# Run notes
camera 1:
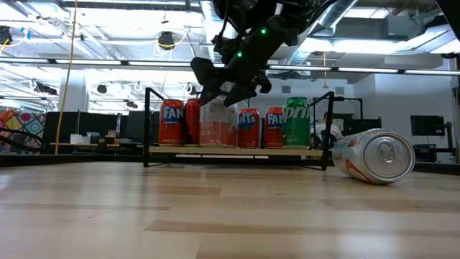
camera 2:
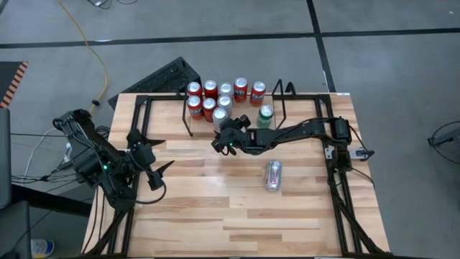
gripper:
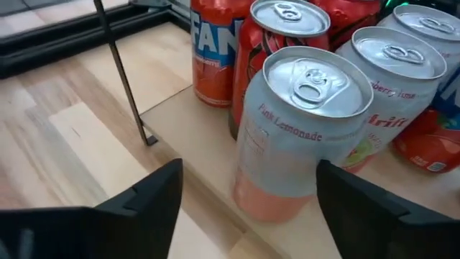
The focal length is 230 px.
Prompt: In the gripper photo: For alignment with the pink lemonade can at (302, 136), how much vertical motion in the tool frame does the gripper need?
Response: up by 0.7 in

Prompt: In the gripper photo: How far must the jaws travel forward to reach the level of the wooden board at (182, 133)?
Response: approximately 4.8 in

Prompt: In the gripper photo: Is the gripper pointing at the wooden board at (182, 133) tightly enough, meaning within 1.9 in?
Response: no

